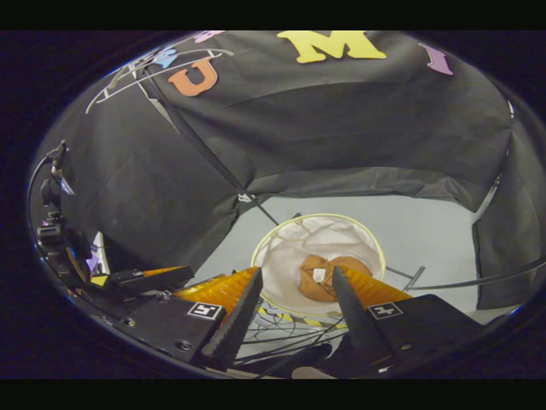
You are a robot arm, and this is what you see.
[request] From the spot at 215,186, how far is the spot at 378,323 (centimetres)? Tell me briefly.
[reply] The estimated distance from the spot at 378,323 to the spot at 215,186 is 116.3 centimeters.
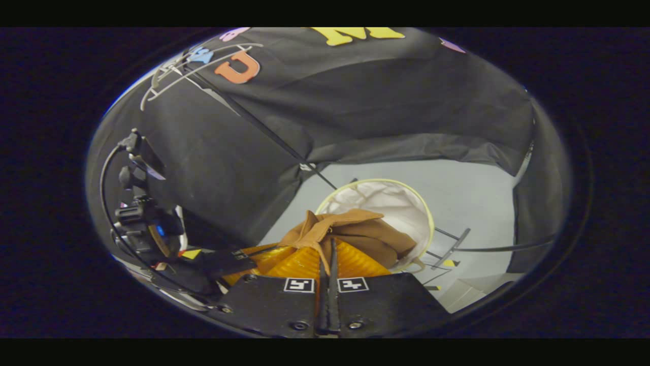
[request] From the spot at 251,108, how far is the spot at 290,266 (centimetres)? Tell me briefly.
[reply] The estimated distance from the spot at 290,266 to the spot at 251,108 is 87.8 centimeters.
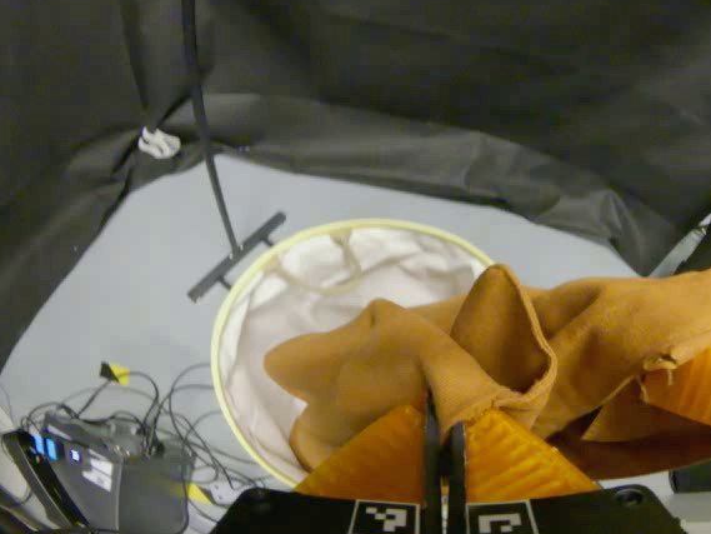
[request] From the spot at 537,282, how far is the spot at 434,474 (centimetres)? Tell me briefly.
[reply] The estimated distance from the spot at 434,474 to the spot at 537,282 is 101.3 centimeters.
